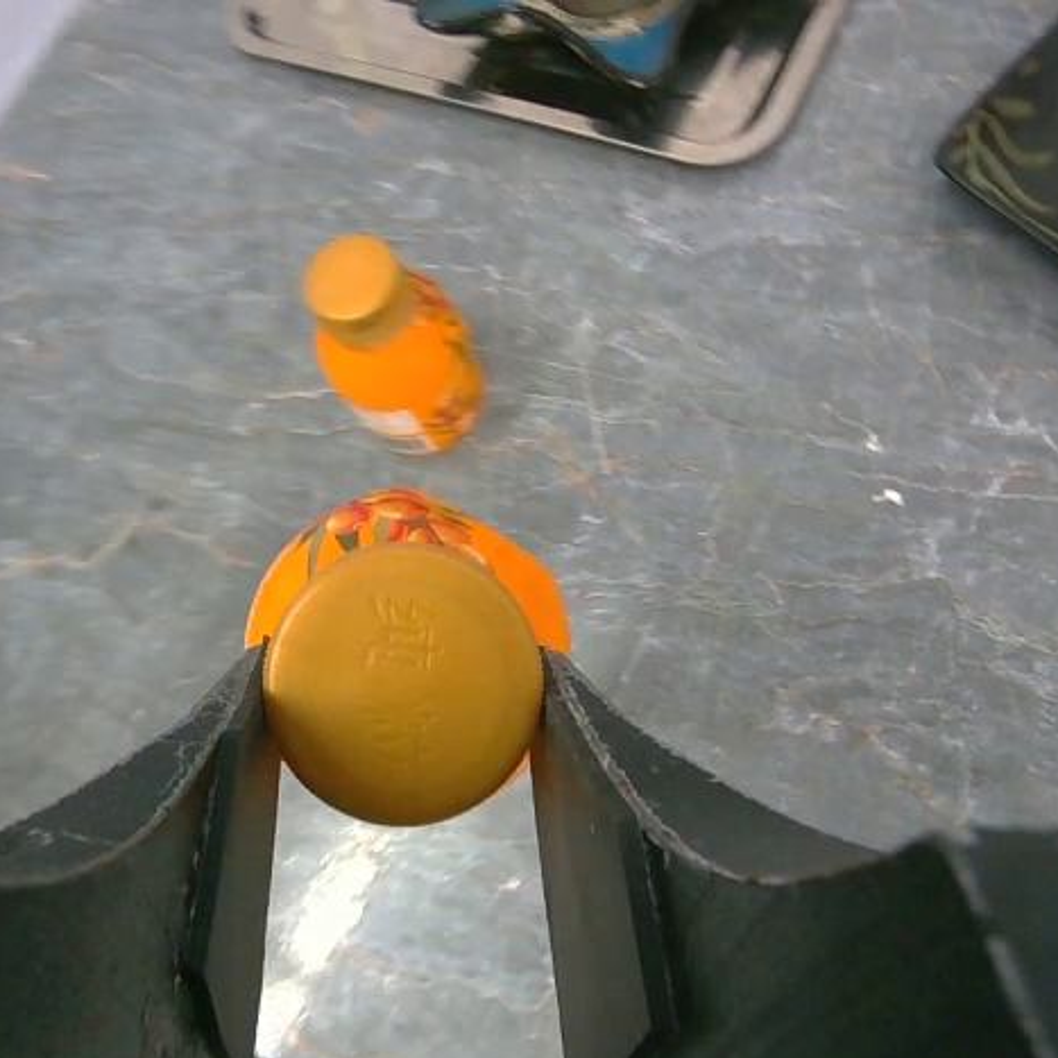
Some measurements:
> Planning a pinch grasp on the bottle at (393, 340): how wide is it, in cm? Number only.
6.1
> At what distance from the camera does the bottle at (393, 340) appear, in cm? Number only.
35.7
